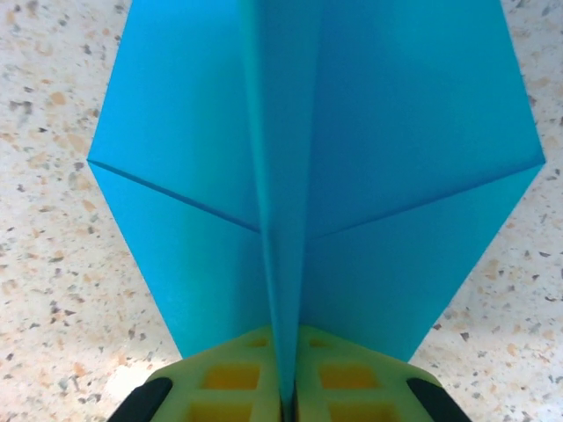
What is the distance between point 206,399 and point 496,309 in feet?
0.269

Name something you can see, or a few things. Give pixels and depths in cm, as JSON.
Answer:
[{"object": "bright blue paper plane", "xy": [396, 176], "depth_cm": 7.9}]

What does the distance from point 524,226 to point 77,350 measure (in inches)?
5.11

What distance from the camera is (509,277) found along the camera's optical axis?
9.4 centimetres

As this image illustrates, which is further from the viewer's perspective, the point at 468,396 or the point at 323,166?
the point at 468,396

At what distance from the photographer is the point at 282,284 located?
7.6 centimetres

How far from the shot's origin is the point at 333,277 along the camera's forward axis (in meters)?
0.085

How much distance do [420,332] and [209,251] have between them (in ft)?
0.192

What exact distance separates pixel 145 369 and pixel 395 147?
9.1 centimetres

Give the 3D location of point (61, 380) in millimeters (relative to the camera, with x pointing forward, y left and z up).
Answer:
(99, 65, -48)

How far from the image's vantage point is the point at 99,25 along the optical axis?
8.6 centimetres

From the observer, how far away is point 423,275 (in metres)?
0.084

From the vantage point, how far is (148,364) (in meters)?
0.099

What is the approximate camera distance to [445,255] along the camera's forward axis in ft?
0.272

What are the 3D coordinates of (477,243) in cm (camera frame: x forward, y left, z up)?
(8.3, -4.7, -0.7)

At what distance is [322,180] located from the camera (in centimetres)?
8.0
